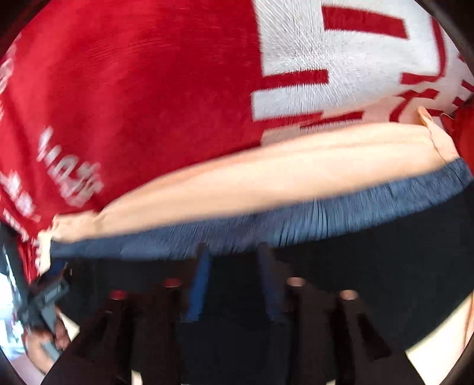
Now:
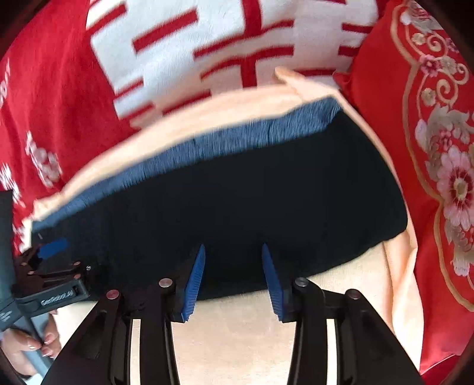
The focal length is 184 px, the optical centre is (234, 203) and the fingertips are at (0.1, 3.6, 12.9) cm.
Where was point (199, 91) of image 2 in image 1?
[356, 112]
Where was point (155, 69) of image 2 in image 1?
[351, 70]
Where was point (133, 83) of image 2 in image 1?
[304, 74]
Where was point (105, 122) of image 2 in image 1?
[223, 119]
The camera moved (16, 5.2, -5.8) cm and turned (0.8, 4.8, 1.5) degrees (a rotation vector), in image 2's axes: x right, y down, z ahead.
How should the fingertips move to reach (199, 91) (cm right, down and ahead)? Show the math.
Same point in image 1: (356, 112)
Lens distortion: too large to triangulate
Depth ≈ 19.8 cm
Right of the camera ≈ -4.3 cm
Down from the camera ≈ -14.1 cm
From the fingertips = (right, down, depth) - fingertips = (-4.3, -14.1, 19.8) - (0.1, 3.6, 12.9) = (-4.4, -17.7, 6.9) cm
Would the fingertips close on that exact spot? no
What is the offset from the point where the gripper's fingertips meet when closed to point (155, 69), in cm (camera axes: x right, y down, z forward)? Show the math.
Same point in image 1: (351, 70)
Lens distortion: too large to triangulate
Depth ≈ 15.4 cm
Right of the camera ≈ -8.9 cm
Down from the camera ≈ -15.2 cm
From the fingertips = (right, down, depth) - fingertips = (-8.9, -15.2, 15.4) - (0.1, 3.6, 12.9) = (-9.0, -18.8, 2.5) cm
Would the fingertips close on that exact spot? no
